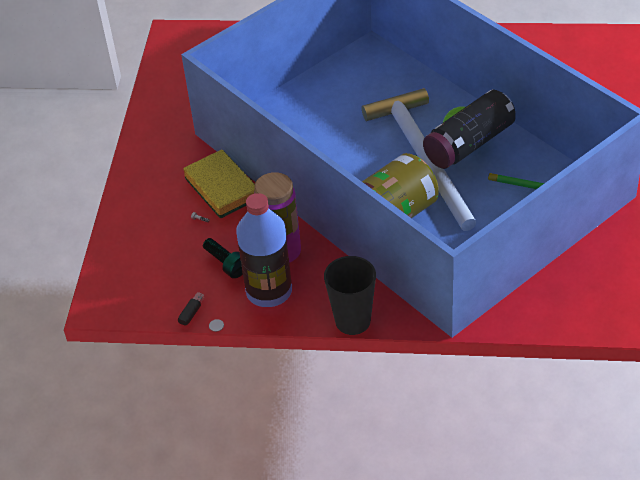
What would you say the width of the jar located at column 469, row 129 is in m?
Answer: about 0.06 m
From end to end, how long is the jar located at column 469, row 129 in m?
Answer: about 0.16 m
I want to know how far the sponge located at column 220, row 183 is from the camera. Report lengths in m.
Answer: about 2.08 m
